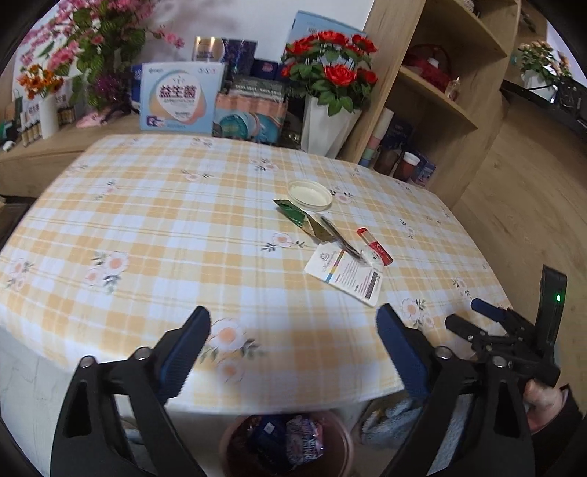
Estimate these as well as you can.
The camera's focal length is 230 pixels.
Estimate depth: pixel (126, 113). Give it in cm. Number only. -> 63.4
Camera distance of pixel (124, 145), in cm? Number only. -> 41.4
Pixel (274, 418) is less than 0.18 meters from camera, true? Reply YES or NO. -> NO.
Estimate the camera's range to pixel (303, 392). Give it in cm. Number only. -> 19.4
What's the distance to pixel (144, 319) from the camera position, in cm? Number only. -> 19.1
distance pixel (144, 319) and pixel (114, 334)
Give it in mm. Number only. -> 40
